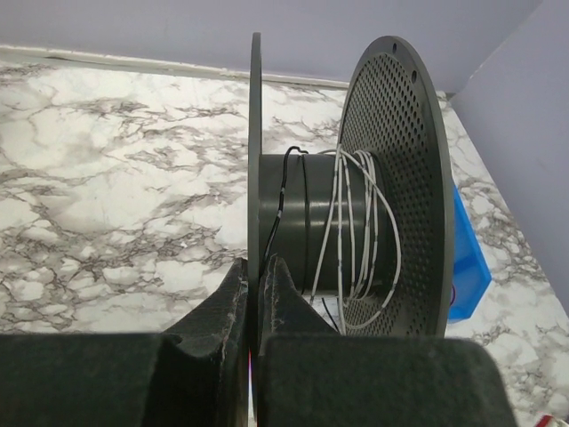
Input: Determine the distance from the surface at (467, 52) to the surface at (433, 20). A rough figure will do.
Output: ~152 mm.
Input: camera to the surface at (3, 124) distance pls
A rough figure will do.
Output: ~487 mm.
Input: How much distance separates the camera from the surface at (467, 52)? A rough figure will do.
Output: ~817 mm.
Input: Checking: how far is the surface at (500, 288) from my camera right now? A rough figure will do.
Output: ~654 mm.
